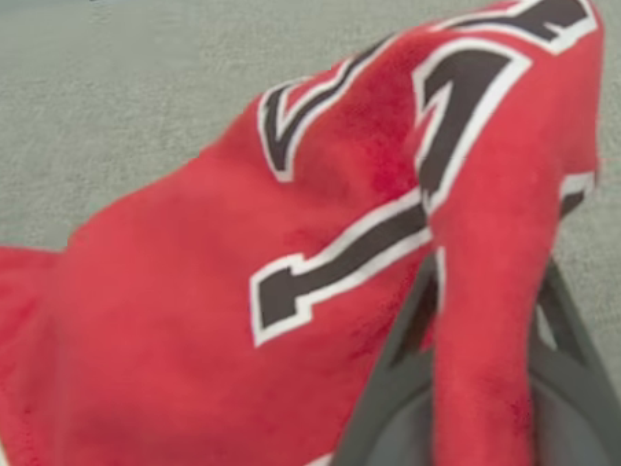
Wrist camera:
Q: Are the camera and the spot at column 373, row 143 less than 79 mm apart? Return a boolean.
A: False
Q: How far does the camera sit from the spot at column 499, row 234? [mm]
A: 77 mm.
Q: Tell me the distance from the camera to the spot at column 543, row 41. [mm]
A: 90 mm.
Q: The spot at column 57, row 206 or the spot at column 507, row 395, which one's closer?
A: The spot at column 507, row 395.
Q: For the log: distance between the spot at column 57, row 206 and the spot at column 507, row 395? [mm]
A: 210 mm.
Q: What is the depth value of the spot at column 452, row 151? [mm]
A: 85 mm.
